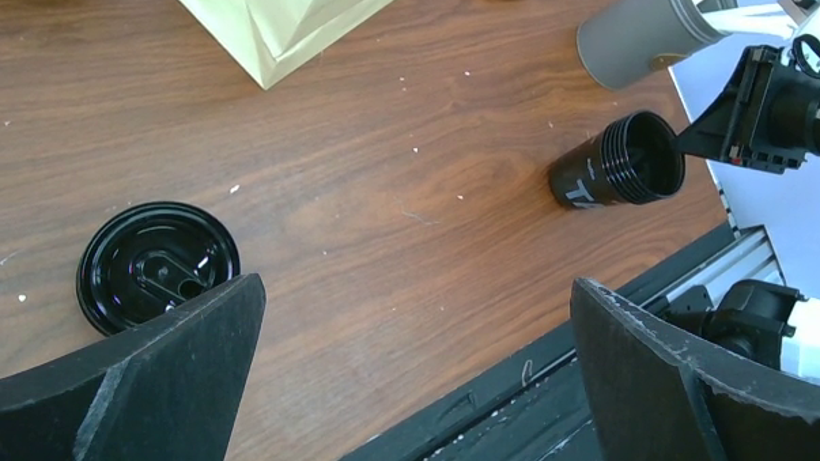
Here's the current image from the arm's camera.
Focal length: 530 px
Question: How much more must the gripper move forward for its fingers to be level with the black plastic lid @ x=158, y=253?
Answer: Around 11.9 centimetres forward.

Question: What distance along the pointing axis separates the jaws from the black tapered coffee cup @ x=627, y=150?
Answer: 28.9 centimetres more.

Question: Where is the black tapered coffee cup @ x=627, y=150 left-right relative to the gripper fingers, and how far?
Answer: Best guess: 18.6 centimetres right.

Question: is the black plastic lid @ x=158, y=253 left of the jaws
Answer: yes

